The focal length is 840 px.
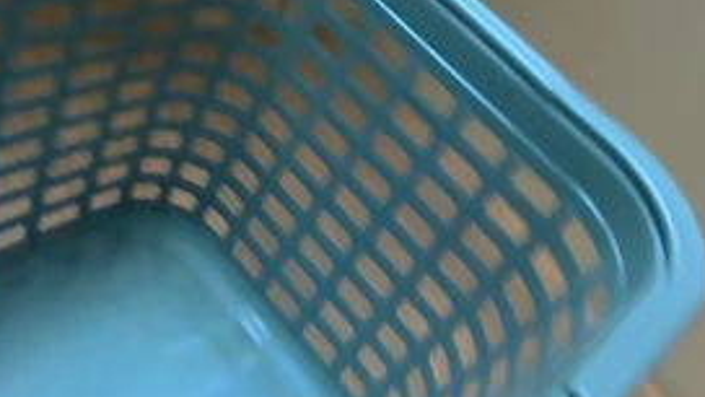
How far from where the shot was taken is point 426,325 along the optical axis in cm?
49.5

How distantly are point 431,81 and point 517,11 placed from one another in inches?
14.24

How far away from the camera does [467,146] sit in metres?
0.426

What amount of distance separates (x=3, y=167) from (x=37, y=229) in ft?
0.236

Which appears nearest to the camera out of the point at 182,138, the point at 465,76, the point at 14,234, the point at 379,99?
the point at 465,76

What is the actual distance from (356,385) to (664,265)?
23.0 cm

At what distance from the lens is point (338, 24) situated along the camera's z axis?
1.482 feet

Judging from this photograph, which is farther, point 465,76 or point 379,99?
point 379,99

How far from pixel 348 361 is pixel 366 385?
0.057 feet

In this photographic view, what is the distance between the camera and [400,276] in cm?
47.6

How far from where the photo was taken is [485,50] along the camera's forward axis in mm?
407

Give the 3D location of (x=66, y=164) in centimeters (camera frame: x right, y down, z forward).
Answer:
(-16.3, -2.0, 47.9)

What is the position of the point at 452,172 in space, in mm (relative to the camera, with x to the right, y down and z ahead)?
(52, -14, 441)

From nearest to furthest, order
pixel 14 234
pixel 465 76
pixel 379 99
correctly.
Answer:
pixel 465 76, pixel 379 99, pixel 14 234

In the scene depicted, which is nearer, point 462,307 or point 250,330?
point 462,307

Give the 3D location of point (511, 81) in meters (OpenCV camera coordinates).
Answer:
(0.077, -0.057, 0.403)

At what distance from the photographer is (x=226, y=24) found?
1.538 ft

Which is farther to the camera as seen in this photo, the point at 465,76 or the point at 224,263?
the point at 224,263

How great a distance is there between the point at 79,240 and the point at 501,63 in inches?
11.34

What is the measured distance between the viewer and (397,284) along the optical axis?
0.479 meters

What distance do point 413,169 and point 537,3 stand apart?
354 millimetres

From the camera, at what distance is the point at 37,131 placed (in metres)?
0.439

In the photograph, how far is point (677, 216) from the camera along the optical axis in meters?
0.367
